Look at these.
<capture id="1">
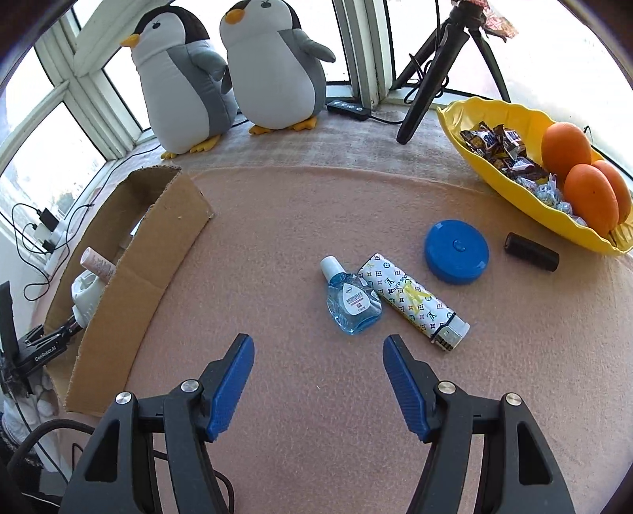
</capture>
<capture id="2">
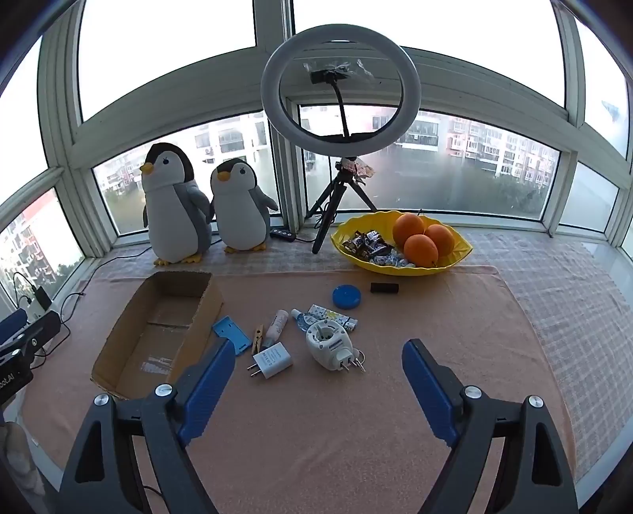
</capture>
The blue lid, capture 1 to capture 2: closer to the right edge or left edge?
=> left edge
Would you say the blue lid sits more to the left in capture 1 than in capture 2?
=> no
